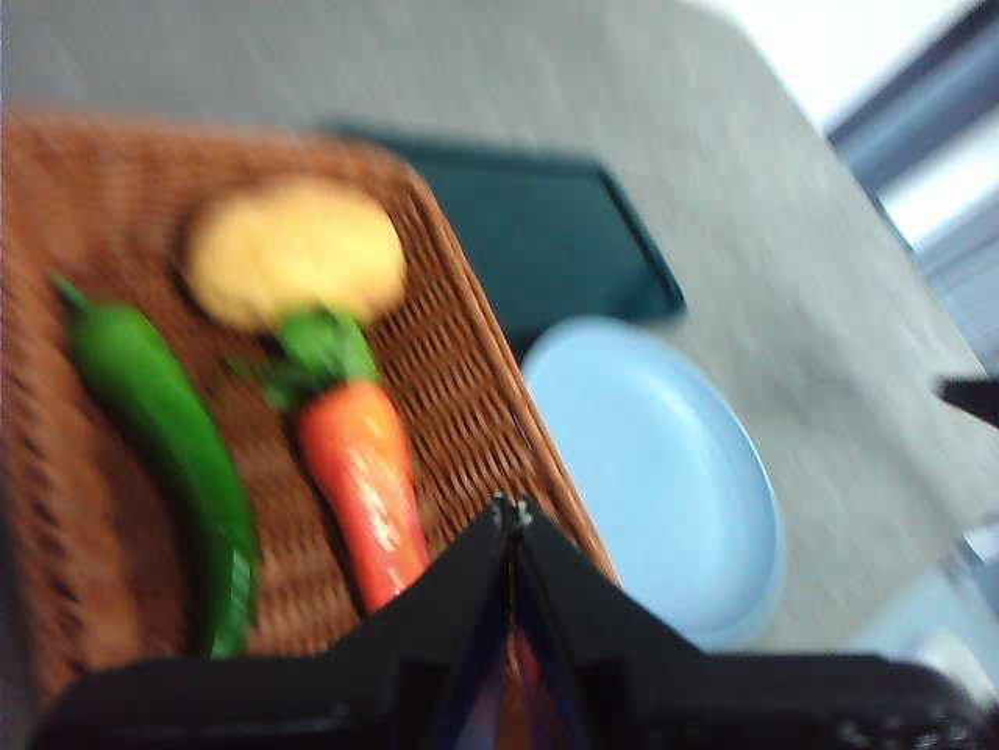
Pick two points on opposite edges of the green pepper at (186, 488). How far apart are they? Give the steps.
Actual size ≈ 13.2 cm
Opposite edges: (105, 302), (249, 630)
Size in the image = sqrt((249 - 105)^2 + (630 - 302)^2) = 358 px
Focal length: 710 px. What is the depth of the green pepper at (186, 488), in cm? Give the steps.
Distance = focal length * actual size / size in the image = 710 * 13.2 / 358 = 26.2 cm
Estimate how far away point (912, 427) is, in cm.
69.0
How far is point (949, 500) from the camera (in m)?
0.655
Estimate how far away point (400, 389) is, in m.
0.346
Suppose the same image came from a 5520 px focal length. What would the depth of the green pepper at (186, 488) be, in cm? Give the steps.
Distance = focal length * actual size / size in the image = 5520 * 13.2 / 358 = 203.5 cm
